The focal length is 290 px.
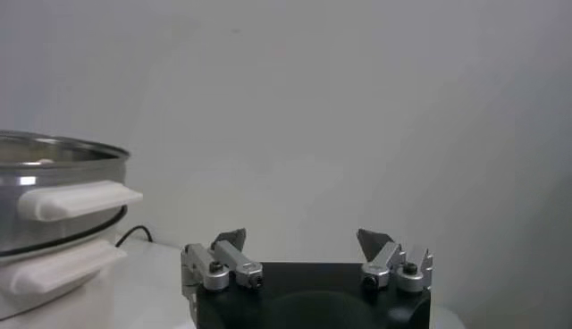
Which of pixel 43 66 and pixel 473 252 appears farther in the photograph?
pixel 43 66

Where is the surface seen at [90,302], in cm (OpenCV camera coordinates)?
(-21.0, 14.4, 30.6)

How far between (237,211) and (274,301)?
48.3cm

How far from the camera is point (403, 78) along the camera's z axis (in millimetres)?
521

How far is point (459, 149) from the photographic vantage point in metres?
0.52

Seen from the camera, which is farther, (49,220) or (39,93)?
(39,93)

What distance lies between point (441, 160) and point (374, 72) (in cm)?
19.8

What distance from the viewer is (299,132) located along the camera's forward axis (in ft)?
1.86

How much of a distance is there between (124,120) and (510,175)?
76.9cm

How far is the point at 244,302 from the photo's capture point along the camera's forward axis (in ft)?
0.43

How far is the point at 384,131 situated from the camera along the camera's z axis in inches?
21.09

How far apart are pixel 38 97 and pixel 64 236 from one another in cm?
61.8

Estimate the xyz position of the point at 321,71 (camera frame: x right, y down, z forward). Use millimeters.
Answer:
(60, -178, 549)

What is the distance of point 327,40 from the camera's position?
0.54m

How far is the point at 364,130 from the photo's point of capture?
0.54 m

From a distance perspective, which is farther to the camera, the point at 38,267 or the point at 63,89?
the point at 63,89

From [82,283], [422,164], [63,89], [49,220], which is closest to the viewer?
[49,220]

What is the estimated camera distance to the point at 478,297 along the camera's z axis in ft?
1.76

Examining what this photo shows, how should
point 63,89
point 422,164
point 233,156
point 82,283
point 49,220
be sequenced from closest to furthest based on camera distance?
point 49,220
point 82,283
point 422,164
point 233,156
point 63,89

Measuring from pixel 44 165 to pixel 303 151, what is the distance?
1.324 feet

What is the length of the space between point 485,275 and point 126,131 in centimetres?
77.7

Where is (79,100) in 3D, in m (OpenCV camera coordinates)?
(-0.476, -0.148, 0.659)

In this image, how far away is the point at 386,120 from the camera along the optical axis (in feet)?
1.75
